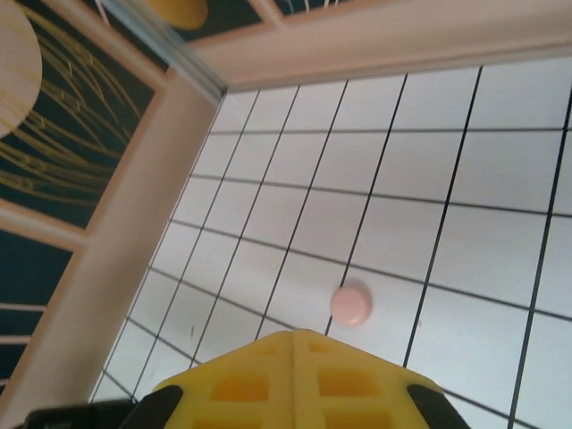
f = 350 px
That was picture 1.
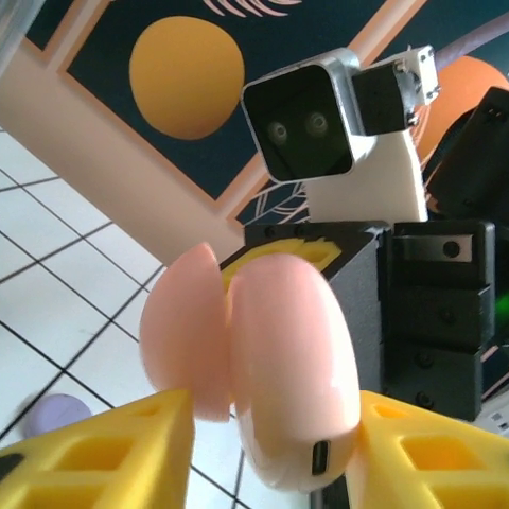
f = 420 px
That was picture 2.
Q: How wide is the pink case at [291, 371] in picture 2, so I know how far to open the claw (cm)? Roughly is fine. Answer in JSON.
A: {"result_cm": 5}
